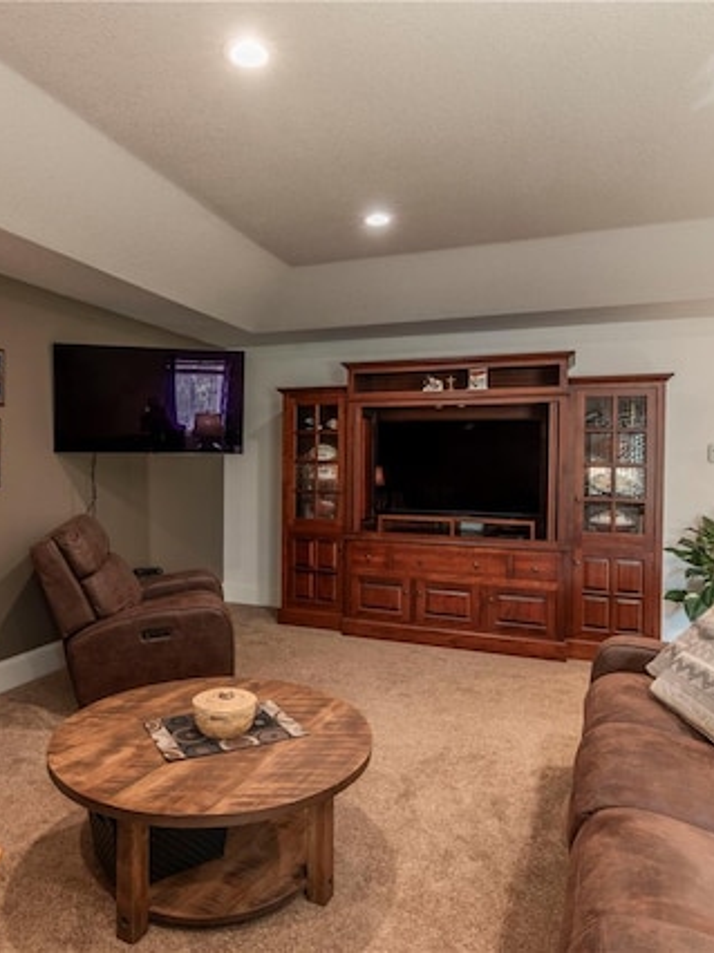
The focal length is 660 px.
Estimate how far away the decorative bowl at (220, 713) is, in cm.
200.8
